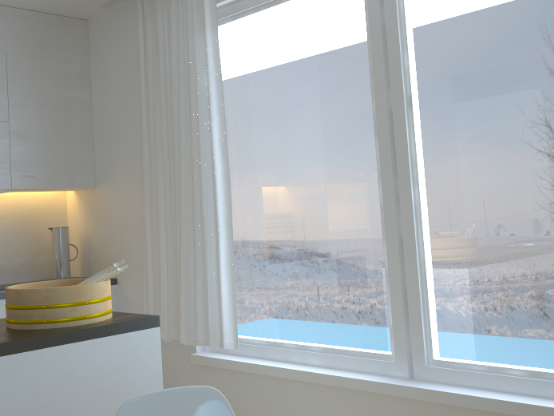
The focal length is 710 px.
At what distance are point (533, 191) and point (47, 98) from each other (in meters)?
3.06

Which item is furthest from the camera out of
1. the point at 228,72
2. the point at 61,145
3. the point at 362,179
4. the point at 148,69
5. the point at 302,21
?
the point at 61,145

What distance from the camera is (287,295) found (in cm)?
366

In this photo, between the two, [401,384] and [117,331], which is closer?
[117,331]

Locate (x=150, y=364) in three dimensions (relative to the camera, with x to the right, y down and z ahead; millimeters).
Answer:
(-451, 556, 2528)

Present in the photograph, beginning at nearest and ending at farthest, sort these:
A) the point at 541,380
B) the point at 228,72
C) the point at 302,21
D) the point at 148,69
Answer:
the point at 541,380 → the point at 302,21 → the point at 228,72 → the point at 148,69

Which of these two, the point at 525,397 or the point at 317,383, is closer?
the point at 525,397

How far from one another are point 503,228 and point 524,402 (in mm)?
652

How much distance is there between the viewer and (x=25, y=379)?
218 centimetres

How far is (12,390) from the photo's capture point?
7.05ft

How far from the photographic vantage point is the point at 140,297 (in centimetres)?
438

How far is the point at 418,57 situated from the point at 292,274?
4.12 feet

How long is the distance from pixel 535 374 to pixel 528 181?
2.40ft

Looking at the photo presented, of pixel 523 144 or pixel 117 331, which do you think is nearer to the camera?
pixel 117 331

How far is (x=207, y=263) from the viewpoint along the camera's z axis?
3769 millimetres

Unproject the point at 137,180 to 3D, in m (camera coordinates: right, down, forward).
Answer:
(-0.87, -0.17, 4.36)

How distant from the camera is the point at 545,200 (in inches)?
108

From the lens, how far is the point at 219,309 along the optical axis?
3.73 meters

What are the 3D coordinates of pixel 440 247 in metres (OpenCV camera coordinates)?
(0.69, 0.17, 3.05)

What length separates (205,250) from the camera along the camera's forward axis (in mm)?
3779

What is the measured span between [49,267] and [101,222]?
1.79ft

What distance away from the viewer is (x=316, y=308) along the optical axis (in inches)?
139

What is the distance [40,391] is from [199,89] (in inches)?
80.4
